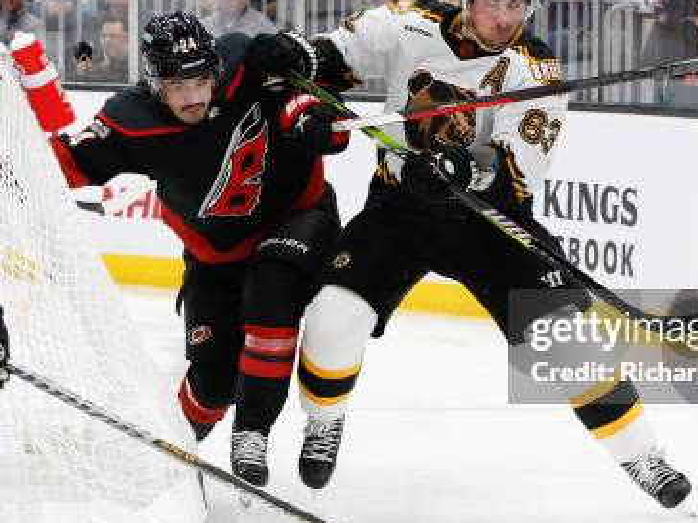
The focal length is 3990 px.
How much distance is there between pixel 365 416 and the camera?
9855 millimetres

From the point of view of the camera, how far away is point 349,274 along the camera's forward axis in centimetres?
754

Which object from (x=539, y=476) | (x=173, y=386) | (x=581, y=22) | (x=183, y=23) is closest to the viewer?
(x=183, y=23)

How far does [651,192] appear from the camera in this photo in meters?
11.5

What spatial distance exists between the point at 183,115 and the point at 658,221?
167 inches

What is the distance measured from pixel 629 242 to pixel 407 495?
134 inches

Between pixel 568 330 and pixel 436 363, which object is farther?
pixel 436 363

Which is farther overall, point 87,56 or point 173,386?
point 87,56

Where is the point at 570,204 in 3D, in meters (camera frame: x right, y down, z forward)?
(0.67, -0.17, 12.02)

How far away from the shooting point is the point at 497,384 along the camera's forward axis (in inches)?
422

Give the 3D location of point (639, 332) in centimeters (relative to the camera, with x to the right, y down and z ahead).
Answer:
(82, 20, 1120)

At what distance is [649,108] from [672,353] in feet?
3.99

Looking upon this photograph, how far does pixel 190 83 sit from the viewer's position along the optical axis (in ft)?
23.9

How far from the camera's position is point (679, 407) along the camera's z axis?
10.0 metres

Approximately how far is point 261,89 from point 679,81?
13.7 feet

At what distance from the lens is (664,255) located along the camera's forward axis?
448 inches

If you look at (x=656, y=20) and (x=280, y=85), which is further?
(x=656, y=20)

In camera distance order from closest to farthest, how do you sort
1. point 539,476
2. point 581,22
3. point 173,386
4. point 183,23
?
point 183,23 → point 539,476 → point 173,386 → point 581,22

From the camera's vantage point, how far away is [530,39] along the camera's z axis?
312 inches

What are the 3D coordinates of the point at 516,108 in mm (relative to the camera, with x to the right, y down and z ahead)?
(328, -300, 7787)

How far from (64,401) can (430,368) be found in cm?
438

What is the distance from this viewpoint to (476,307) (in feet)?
41.5

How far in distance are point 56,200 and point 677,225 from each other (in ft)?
12.7
